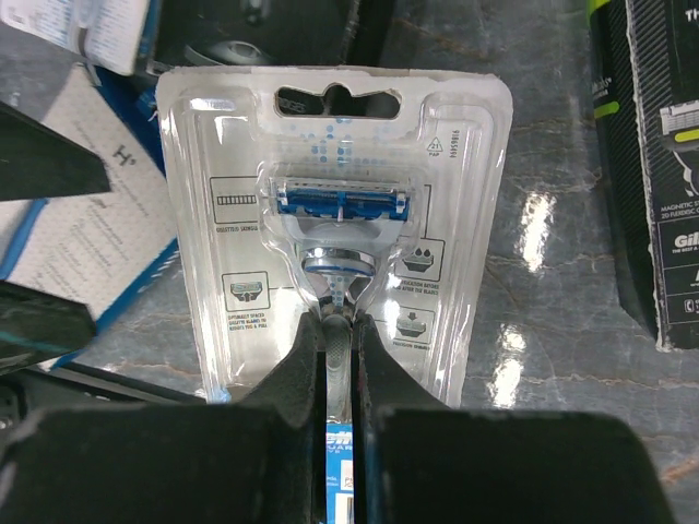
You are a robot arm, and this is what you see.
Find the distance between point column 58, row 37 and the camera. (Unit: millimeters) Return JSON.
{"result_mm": 252}

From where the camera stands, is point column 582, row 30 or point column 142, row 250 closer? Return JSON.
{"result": "point column 582, row 30"}

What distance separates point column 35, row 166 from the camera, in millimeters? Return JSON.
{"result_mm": 144}

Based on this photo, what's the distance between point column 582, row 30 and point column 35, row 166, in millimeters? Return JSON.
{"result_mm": 235}

